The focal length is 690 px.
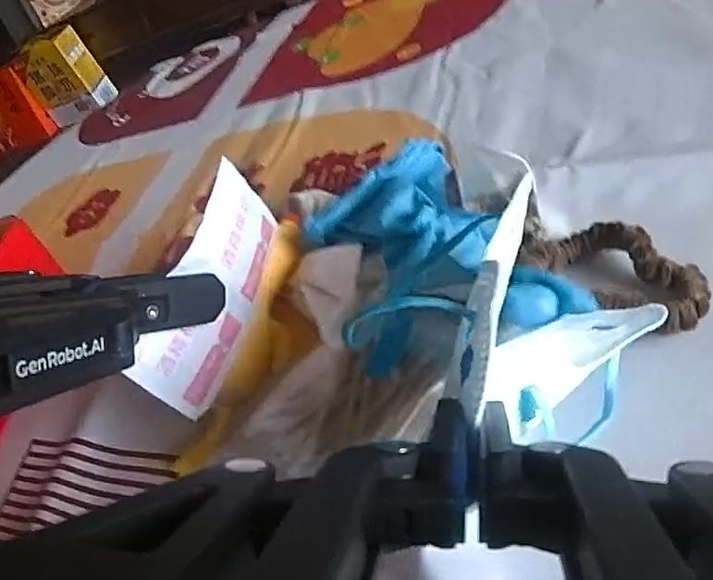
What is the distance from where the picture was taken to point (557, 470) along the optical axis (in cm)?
9.4

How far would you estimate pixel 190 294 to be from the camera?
24.6 cm

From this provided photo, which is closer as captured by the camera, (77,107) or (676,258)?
(676,258)

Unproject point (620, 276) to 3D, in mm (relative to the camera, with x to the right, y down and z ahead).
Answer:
(105, -5, 261)

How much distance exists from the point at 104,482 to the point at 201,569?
258 millimetres

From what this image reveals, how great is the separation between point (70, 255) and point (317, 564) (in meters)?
0.460

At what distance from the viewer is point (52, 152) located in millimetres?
662

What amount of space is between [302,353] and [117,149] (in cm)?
37.5

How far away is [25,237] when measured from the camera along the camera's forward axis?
404mm

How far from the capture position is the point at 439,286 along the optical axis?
0.249 meters

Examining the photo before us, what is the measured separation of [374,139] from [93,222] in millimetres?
231

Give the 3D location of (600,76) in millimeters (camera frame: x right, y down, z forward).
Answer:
(139, -124, 369)

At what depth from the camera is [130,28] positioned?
2.054 metres

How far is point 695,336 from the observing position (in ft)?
0.751

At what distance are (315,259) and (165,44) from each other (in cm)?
218.6

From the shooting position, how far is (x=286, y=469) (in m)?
0.242

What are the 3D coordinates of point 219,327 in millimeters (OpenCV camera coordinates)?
(-54, 15, 270)

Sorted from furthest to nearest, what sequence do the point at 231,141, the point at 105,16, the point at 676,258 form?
the point at 105,16
the point at 231,141
the point at 676,258

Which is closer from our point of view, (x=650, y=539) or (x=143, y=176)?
(x=650, y=539)

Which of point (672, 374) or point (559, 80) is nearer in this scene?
point (672, 374)

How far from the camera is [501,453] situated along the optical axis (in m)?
0.105

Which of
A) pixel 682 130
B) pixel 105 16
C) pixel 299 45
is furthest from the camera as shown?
pixel 105 16

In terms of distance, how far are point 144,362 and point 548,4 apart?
384mm
